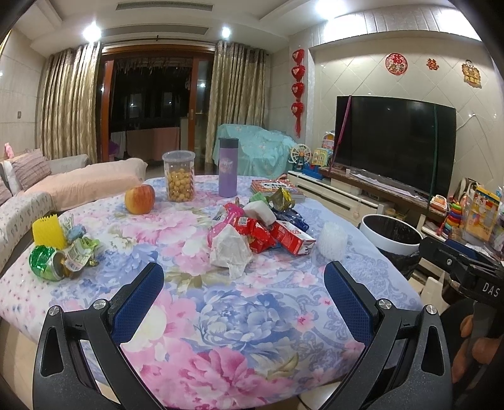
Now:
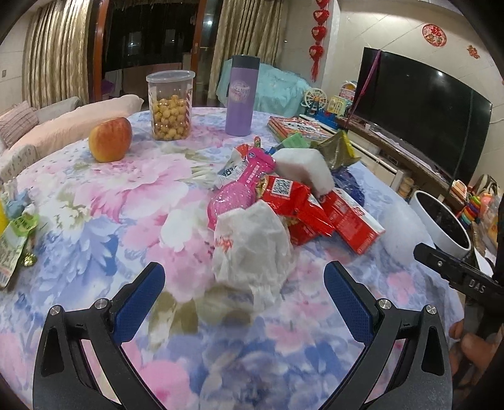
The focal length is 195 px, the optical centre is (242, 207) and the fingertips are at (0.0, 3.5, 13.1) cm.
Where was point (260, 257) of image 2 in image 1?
[230, 249]
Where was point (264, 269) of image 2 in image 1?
[233, 256]
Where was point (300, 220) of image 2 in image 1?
[254, 237]
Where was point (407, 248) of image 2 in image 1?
[337, 251]
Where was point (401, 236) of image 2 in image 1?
[332, 244]
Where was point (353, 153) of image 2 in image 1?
[291, 198]
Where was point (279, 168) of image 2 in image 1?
[245, 213]
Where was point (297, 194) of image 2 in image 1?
[250, 223]
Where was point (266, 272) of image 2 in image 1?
[234, 258]
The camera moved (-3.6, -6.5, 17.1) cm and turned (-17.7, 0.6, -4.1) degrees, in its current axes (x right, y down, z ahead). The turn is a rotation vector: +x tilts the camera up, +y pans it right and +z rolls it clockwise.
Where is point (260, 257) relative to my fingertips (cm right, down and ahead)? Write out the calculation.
Same point in image 1: (230, 249)
Lens distortion: small
Without the rotation = (230, 249) rotated by (17.7, -0.6, 4.1) degrees = (227, 187)
Parallax in y = 187 - 257 = -70 px
Pixels from centre = 187 - 207 = -20 px
Depth = (focal length * move down - pixels from centre * move ahead) / parallax = (195 * (-6.5) - (-20) * 17.1) / (-70) = (-1267.5 - (-342)) / (-70) = -925.5 / (-70) = 13.2 cm
Right of the camera = (x - centre x) * depth / focal length = (260 - 242) * 13.2 / 195 = 1.2 cm
Down from the camera = (y - centre y) * depth / focal length = (257 - 207) * 13.2 / 195 = 3.4 cm
Offset = (right, down, depth) - fingertips = (1.2, 3.4, 13.2) - (0.0, 3.5, 13.1) = (1.2, -0.1, 0.1) cm
Between the fingers? yes
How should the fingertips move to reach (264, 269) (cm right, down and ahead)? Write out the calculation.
Same point in image 1: (233, 256)
Lens distortion: small
Without the rotation = (233, 256) rotated by (17.7, -0.6, 4.1) degrees = (230, 194)
Parallax in y = 194 - 269 = -75 px
Pixels from centre = 194 - 207 = -13 px
Depth = (focal length * move down - pixels from centre * move ahead) / parallax = (195 * (-6.5) - (-13) * 17.1) / (-75) = (-1267.5 - (-222.3)) / (-75) = -1045.2 / (-75) = 13.9 cm
Right of the camera: about 1.7 cm
Down from the camera: about 4.7 cm
Offset = (right, down, depth) - fingertips = (1.7, 4.7, 13.9) - (0.0, 3.5, 13.1) = (1.7, 1.2, 0.8) cm
Between the fingers? maybe
